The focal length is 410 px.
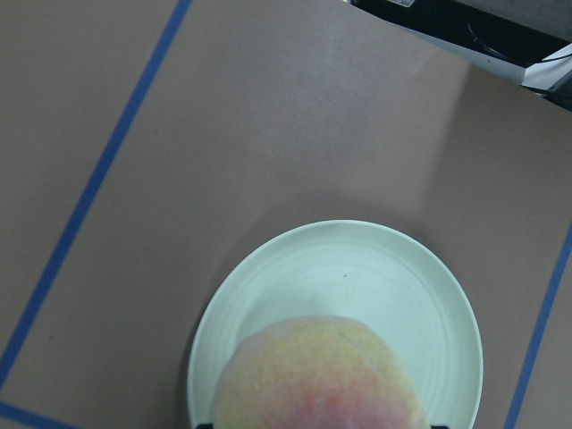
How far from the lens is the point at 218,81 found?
33.9 centimetres

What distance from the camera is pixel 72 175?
31.7 centimetres

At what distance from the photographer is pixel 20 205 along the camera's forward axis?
309 mm

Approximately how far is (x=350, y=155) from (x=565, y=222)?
213 mm

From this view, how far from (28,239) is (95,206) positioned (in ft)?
0.175

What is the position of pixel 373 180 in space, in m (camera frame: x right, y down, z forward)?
(0.075, -0.028, 0.354)

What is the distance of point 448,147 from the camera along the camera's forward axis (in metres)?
0.367

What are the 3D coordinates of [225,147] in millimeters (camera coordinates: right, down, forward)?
(-49, -53, 336)

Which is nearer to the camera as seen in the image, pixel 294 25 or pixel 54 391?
pixel 54 391

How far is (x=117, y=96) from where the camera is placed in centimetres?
32.6

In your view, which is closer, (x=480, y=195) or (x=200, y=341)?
(x=200, y=341)

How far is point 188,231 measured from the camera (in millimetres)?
327

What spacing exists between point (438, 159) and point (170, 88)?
236 millimetres

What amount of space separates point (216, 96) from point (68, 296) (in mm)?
194

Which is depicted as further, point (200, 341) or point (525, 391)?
point (525, 391)

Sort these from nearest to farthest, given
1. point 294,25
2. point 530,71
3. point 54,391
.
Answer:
1. point 54,391
2. point 294,25
3. point 530,71

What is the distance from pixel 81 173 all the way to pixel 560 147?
0.421 metres

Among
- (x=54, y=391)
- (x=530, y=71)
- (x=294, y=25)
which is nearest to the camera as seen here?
(x=54, y=391)

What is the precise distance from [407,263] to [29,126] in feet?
1.033

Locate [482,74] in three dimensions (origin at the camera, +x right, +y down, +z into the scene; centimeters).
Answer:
(17.9, -12.7, 37.7)

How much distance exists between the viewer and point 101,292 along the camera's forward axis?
0.314 m

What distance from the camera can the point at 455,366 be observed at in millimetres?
336

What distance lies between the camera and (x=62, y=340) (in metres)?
0.308
